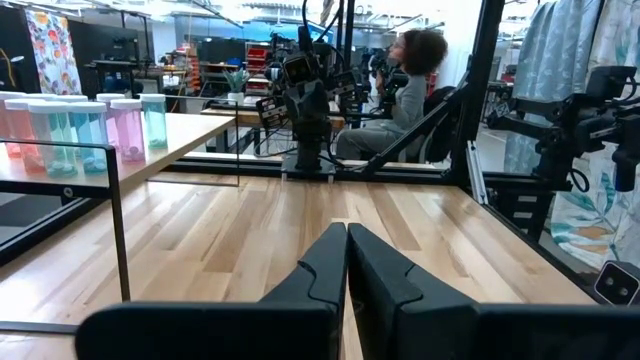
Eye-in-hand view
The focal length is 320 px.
camera depth of the bottles at (x=81, y=130): 0.28 m
camera depth of the spot at pixel (x=170, y=285): 0.37 m
camera depth of the spot at pixel (x=88, y=299): 0.34 m
camera depth of the spot at pixel (x=582, y=228): 2.13 m
camera depth of the spot at pixel (x=292, y=123): 0.67 m
camera depth of the spot at pixel (x=164, y=20): 4.44 m
the bottles at (x=81, y=130)–the spot at pixel (x=131, y=268) distance: 0.20 m
